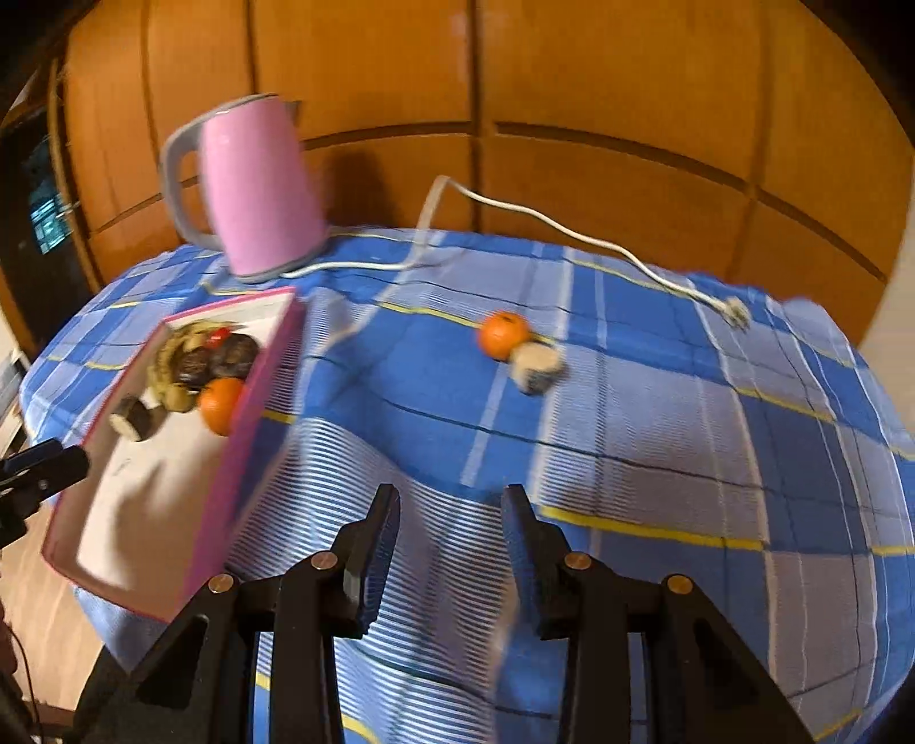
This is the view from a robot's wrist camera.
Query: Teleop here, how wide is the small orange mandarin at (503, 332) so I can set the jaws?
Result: 3.8 cm
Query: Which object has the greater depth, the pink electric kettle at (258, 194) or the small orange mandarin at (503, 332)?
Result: The pink electric kettle
